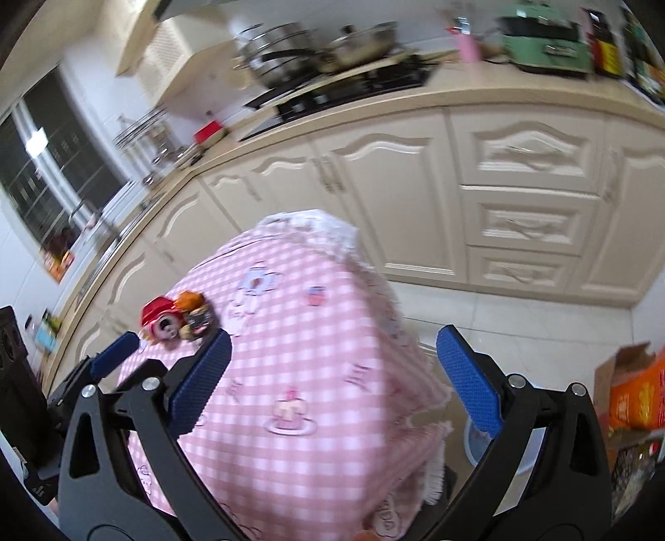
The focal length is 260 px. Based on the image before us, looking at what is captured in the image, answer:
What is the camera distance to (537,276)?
675 millimetres

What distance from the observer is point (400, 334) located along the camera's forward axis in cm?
39.2

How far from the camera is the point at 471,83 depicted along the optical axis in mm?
415

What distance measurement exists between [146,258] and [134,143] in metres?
0.957

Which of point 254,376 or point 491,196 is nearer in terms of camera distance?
point 254,376

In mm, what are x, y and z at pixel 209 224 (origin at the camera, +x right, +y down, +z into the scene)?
(-687, -177, 1287)

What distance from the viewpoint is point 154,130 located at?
134.7 cm

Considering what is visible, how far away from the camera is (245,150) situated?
87.0cm

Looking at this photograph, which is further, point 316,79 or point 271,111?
point 271,111

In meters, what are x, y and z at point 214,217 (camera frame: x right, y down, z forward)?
(-0.666, -0.219, 1.309)

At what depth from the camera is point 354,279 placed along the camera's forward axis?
0.313 meters

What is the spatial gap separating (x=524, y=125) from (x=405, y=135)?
0.977 feet

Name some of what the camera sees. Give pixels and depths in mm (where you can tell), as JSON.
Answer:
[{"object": "blue trash bin", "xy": [477, 447], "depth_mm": 522}, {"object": "orange bag", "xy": [635, 395]}]

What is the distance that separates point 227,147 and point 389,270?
2.989ft

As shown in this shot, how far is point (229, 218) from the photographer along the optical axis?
138.8 cm

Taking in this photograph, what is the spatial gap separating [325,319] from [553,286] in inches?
34.40

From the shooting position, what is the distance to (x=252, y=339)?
0.305m

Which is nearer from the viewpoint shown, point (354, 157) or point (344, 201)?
point (354, 157)
